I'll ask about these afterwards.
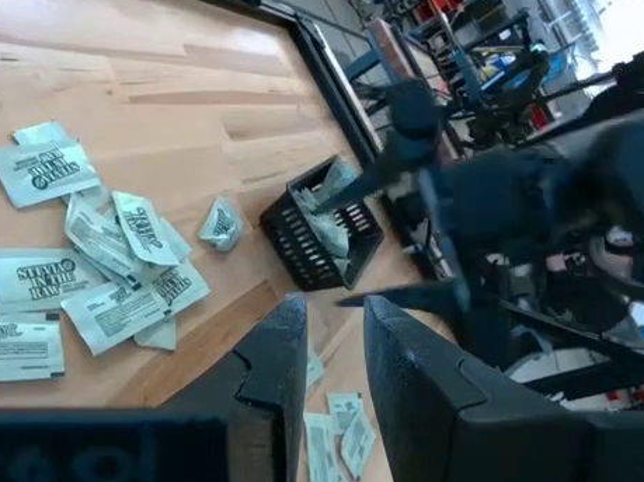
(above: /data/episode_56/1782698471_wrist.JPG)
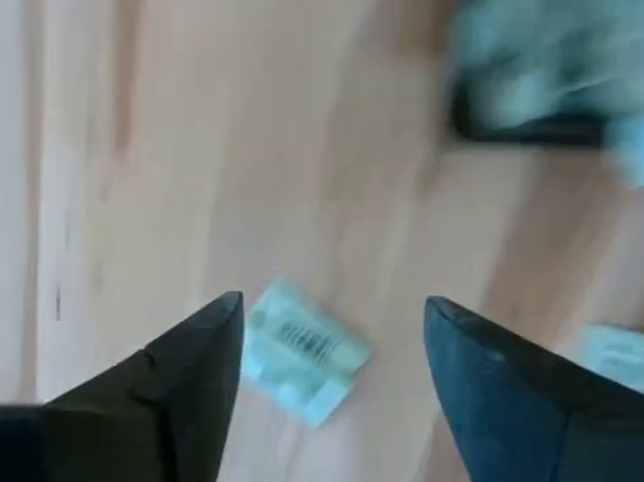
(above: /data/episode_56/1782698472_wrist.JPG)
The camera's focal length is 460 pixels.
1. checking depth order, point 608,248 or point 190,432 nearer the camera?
point 190,432
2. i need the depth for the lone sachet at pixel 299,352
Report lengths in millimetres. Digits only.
229
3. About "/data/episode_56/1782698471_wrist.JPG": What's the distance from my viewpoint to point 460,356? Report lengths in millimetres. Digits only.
78
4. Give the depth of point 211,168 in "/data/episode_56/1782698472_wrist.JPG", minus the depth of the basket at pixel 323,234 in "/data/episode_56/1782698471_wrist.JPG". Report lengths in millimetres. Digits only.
-227
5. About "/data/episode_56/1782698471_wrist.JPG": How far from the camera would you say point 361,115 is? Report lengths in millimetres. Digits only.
823
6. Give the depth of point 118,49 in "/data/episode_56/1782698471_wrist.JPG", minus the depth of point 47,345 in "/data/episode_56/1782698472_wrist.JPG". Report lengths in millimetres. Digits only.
130
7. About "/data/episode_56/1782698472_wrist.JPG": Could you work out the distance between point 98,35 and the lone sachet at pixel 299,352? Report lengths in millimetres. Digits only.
176
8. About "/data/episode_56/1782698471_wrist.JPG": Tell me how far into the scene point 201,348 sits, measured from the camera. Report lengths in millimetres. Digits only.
312
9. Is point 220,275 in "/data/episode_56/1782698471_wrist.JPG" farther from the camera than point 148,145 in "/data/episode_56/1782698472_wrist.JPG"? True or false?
True.
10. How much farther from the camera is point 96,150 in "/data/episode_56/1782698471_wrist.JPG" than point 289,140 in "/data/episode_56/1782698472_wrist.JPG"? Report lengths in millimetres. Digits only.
104
